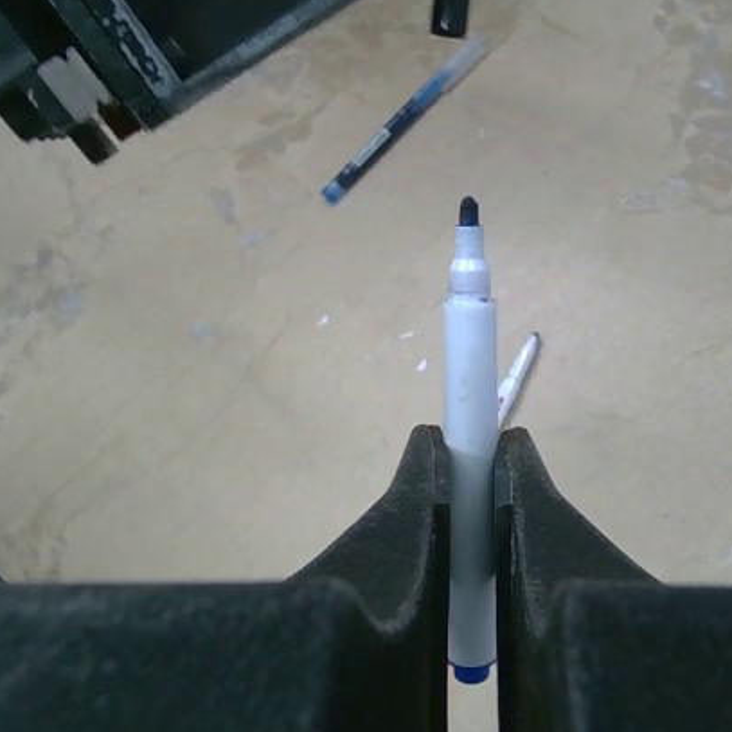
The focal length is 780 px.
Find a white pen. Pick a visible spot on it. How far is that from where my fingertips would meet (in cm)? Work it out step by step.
Where the fingertips would meet: pixel (475, 444), depth ≈ 15.0 cm
White pen: pixel (472, 430), depth ≈ 12.6 cm
Ahead = object depth − fingertip depth = 12.6 − 15.0 = -2.4 cm
Right of the fingertips ≈ 0.0 cm
Down from the fingertips ≈ -0.5 cm
Total distance = √(ahead² + right² + down²) = √((-2.4)² + 0.0² + (-0.5)²) = 2.5 cm
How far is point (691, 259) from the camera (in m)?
0.412
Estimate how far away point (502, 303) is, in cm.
43.1
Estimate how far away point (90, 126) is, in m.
0.133
